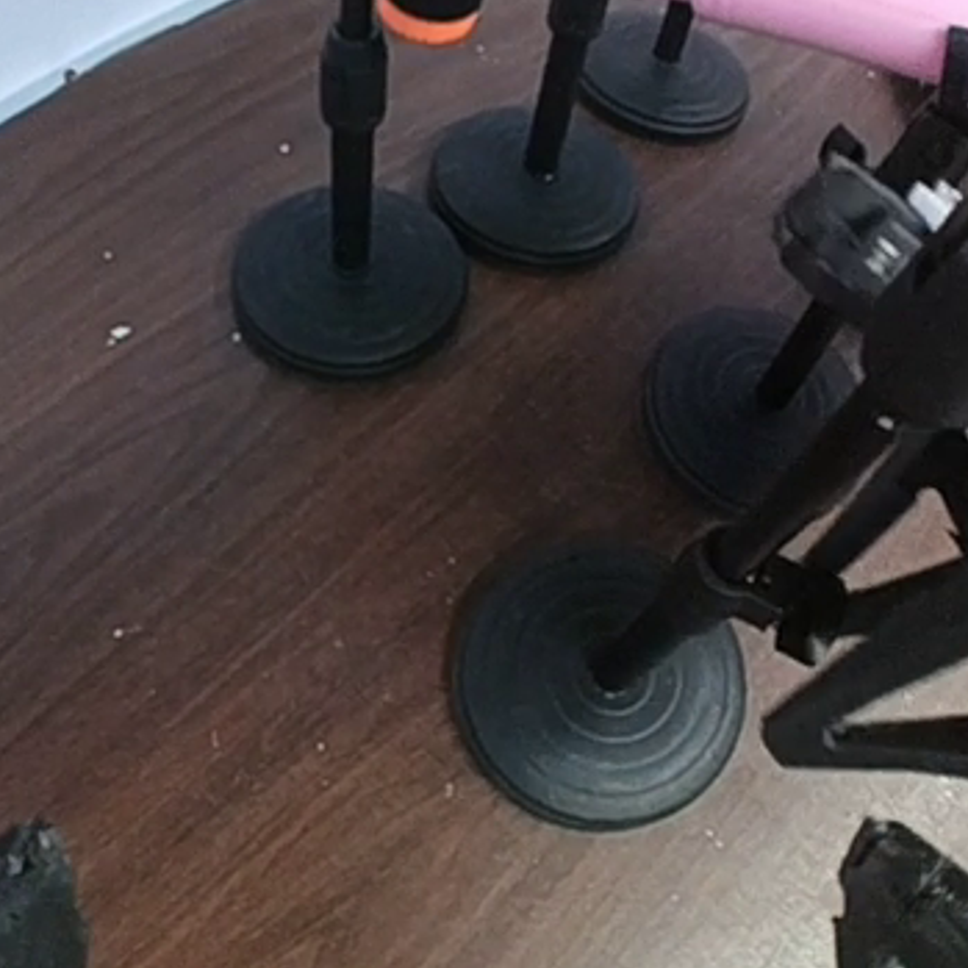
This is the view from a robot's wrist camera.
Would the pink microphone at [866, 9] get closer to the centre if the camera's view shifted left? no
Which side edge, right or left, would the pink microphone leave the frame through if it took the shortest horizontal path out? right
